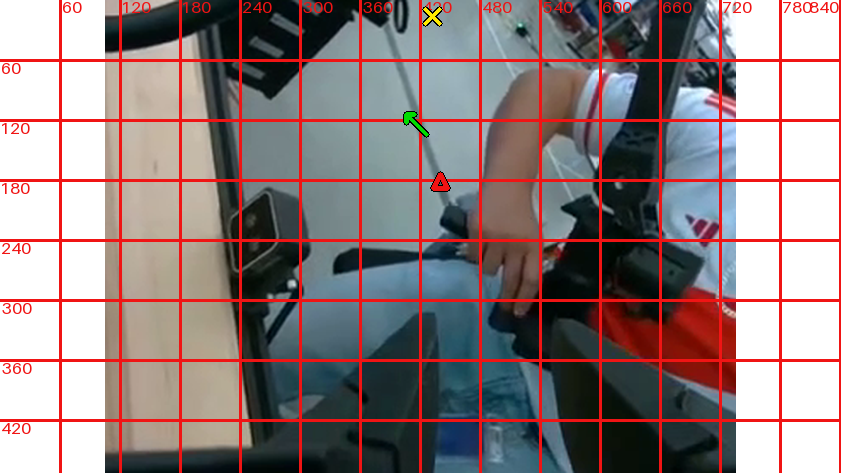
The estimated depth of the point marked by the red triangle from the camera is 2.53 meters.
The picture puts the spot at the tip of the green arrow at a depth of 2.63 meters.
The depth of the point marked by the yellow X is 3.65 meters.
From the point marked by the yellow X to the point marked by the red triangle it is 1.64 meters.
